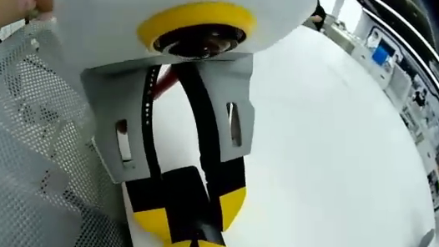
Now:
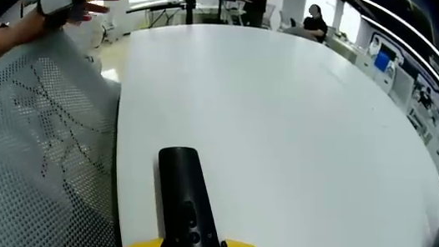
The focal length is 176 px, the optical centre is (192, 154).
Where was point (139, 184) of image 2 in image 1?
hidden
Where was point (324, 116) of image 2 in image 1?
[325, 121]
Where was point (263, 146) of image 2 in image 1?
[267, 157]
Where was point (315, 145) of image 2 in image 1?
[316, 155]
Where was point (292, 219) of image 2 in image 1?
[290, 232]
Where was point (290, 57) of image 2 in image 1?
[292, 49]
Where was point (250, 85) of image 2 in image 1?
[254, 83]
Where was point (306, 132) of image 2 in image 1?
[308, 140]
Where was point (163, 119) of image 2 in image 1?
[164, 124]
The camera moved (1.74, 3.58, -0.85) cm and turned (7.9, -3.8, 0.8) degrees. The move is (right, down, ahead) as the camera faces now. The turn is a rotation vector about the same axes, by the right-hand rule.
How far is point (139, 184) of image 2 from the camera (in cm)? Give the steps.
Same point in image 1: hidden, so can't triangulate
Estimated depth ≈ 15.5 cm
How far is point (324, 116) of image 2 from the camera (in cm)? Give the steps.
Same point in image 1: (325, 121)
Lens distortion: too large to triangulate
Estimated depth ≈ 22.5 cm
